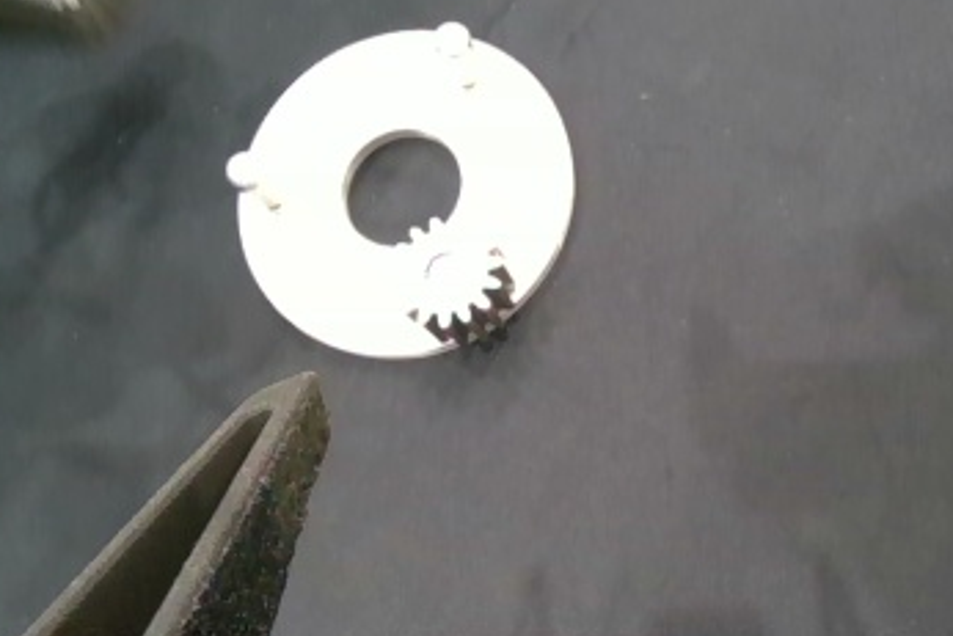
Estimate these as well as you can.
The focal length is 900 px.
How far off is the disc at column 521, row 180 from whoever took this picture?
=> Depth: 13.8 in.
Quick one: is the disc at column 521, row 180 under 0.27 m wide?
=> Yes
